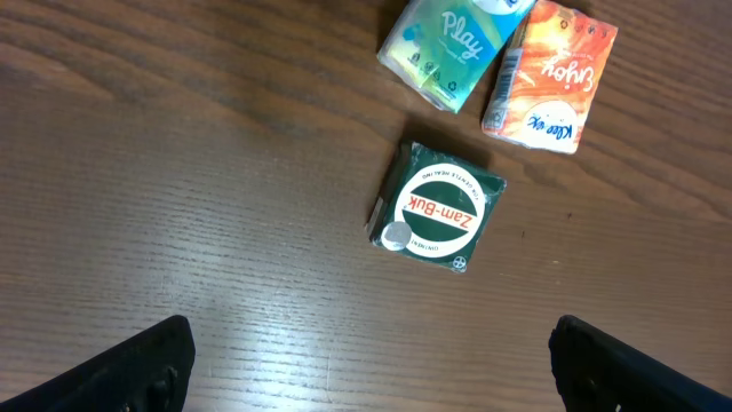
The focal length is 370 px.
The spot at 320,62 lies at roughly 20.1 cm from the camera.
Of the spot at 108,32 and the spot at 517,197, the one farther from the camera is the spot at 517,197.
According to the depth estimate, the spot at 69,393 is 6.1 cm from the camera.
